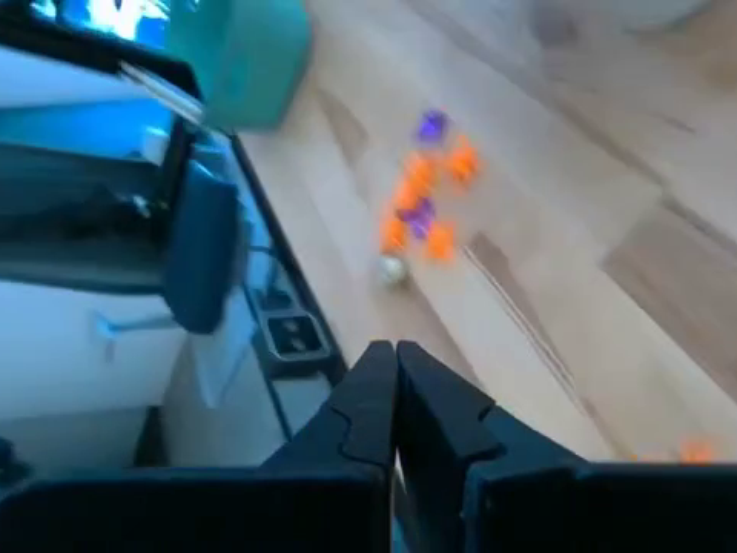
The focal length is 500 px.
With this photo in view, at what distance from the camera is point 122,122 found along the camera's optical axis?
3200 mm

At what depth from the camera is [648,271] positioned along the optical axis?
8.07 inches

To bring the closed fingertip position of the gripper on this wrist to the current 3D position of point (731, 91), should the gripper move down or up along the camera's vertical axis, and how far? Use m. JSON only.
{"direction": "up", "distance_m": 0.086}

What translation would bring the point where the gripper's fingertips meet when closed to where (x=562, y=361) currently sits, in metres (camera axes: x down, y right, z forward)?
(0.021, 0.083, 0.124)

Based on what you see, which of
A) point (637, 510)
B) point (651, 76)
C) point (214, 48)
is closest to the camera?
point (637, 510)

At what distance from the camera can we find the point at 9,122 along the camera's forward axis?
9.590ft

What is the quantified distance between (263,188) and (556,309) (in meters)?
0.34

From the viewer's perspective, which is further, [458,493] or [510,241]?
[510,241]

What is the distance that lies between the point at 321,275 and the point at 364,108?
0.13m

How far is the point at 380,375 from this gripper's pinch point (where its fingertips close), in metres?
0.02

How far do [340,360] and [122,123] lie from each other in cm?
340.4

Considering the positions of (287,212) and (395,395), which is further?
(287,212)

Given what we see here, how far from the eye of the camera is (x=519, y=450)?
0.06 meters

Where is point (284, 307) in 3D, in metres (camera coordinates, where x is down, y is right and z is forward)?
(0.026, -0.069, 0.411)

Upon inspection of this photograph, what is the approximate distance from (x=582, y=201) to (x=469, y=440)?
7.59 inches

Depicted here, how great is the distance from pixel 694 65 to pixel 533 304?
11.8 cm

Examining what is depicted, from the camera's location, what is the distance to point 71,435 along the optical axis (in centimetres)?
332.7

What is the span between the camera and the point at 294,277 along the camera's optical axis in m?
0.44

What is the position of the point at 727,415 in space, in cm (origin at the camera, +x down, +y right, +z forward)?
(5.0, 12.8, 18.1)

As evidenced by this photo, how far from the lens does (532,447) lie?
6.3cm

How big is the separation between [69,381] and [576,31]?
11.724ft

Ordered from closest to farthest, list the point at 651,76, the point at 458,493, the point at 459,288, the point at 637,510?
the point at 637,510 < the point at 458,493 < the point at 651,76 < the point at 459,288

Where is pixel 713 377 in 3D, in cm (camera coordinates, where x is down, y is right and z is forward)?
(3.7, 12.6, 18.5)

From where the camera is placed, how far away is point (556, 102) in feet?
0.80

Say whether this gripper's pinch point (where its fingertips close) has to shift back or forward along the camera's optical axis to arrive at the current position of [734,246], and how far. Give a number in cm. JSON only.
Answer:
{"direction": "forward", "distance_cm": 7.3}

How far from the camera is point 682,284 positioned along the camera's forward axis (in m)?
0.20

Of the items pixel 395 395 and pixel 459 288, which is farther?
pixel 459 288
